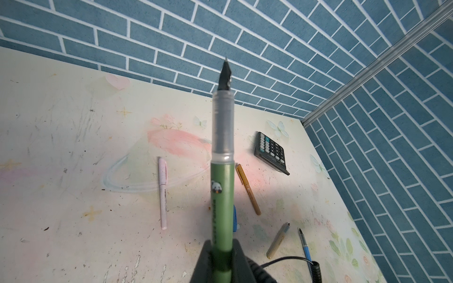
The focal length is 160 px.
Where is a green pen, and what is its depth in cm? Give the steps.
Location: (222, 161)
Edge pixels: (210, 171), (234, 171)
Span in pixels = 234 - 210 = 24 px
Physical span: about 1.1 cm
Distance = focal length * physical span / span in pixels = 160 * 1.1 / 24 = 7.3 cm
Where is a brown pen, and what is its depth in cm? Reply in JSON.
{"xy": [243, 178], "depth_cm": 44.2}
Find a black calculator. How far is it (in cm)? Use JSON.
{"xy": [269, 152], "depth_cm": 52.9}
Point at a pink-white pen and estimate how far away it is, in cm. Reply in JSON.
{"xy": [162, 164], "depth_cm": 35.0}
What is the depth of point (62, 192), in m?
0.259
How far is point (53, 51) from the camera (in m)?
0.350
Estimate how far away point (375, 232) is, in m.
0.619
